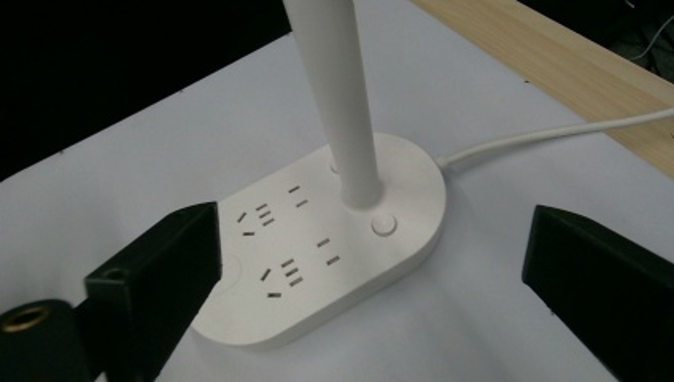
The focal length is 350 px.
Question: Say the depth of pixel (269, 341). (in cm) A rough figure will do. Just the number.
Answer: 19

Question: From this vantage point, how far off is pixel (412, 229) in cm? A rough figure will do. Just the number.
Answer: 20

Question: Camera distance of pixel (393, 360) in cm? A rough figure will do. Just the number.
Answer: 20

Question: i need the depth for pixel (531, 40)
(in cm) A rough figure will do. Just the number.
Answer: 34

